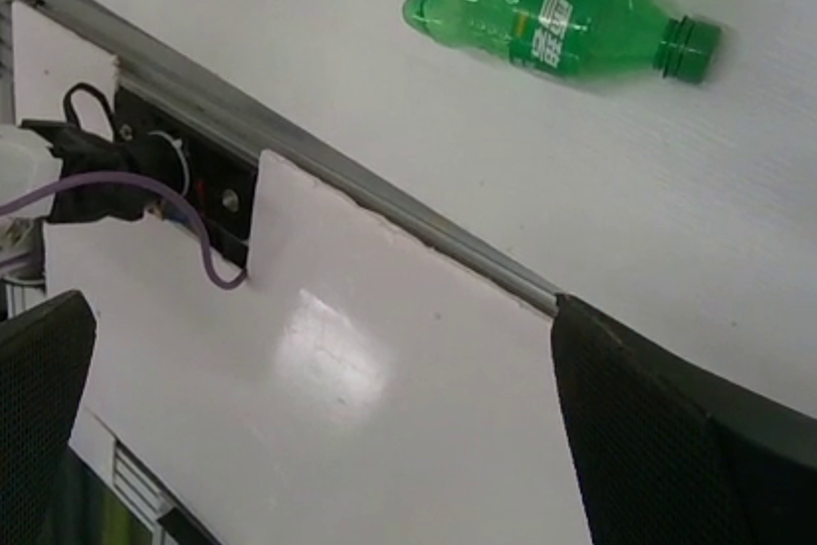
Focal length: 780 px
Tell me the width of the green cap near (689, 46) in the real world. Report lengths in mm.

Around 23 millimeters across.

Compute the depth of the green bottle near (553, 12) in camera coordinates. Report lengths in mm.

I'd estimate 380 millimeters.

